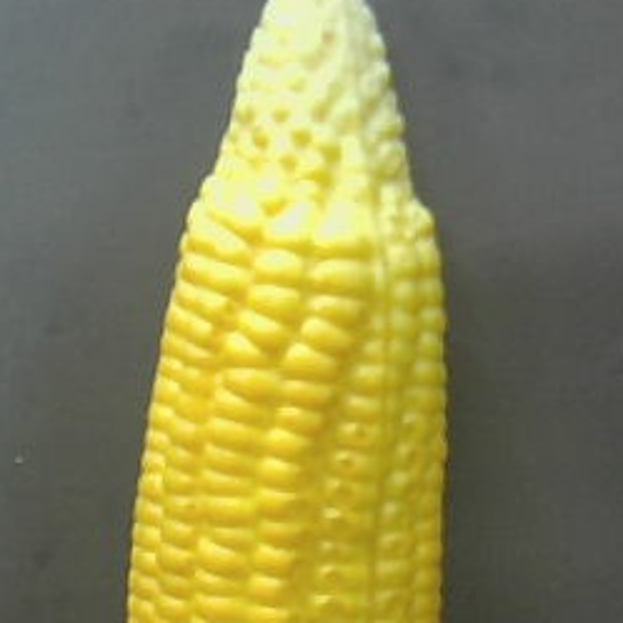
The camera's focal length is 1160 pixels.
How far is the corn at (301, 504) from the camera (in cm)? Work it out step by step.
Physical size ~ 4.5 cm
Edges: (139, 497), (444, 511)
Size in the image = sqrt((444 - 139)**2 + (511 - 497)**2) = 305 px
Depth = focal length * physical size / size in the image = 1160 * 4.5 / 305 = 17.1 cm
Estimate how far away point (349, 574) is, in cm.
16.1
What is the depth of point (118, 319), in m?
0.20
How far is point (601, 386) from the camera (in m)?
0.19
